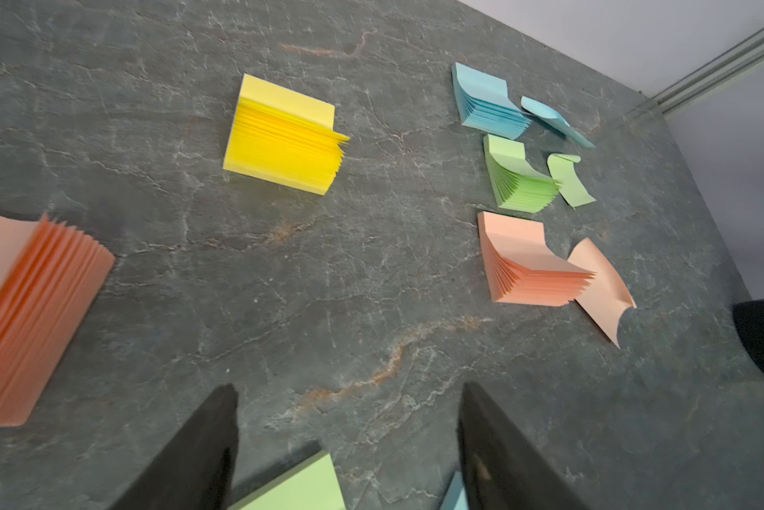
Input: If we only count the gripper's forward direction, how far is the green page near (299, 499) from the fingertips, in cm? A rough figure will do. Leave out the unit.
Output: 4
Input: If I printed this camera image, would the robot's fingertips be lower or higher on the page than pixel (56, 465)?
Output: higher
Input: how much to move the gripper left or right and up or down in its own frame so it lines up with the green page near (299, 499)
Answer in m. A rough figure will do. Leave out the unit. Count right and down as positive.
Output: (-0.02, 0.12)
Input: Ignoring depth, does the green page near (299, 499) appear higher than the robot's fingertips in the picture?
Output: no
